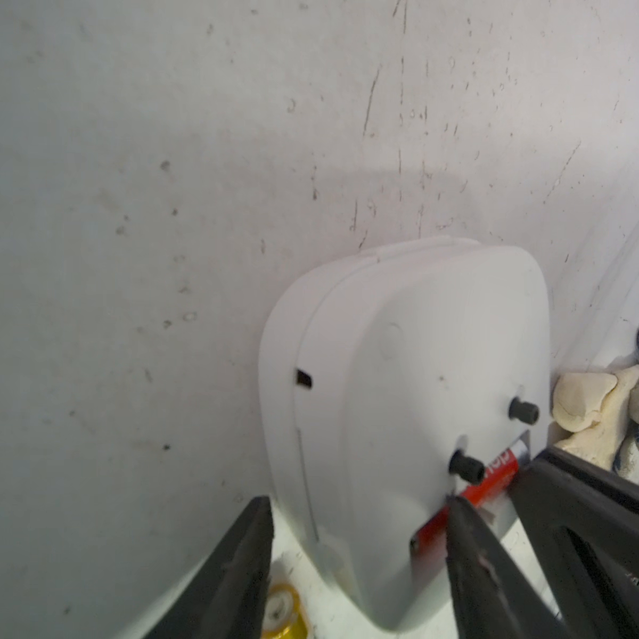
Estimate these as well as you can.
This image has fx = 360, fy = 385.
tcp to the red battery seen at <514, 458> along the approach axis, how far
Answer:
Roughly 2.1 cm
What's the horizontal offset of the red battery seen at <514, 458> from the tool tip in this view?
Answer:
4.9 cm to the right
